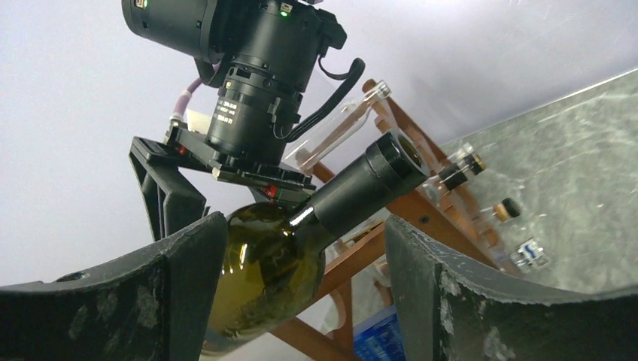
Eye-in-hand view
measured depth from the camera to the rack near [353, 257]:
305 millimeters
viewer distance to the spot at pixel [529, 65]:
619 millimeters
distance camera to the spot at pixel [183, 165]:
223 millimeters
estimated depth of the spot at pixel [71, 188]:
594 millimeters
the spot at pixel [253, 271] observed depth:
169 millimeters
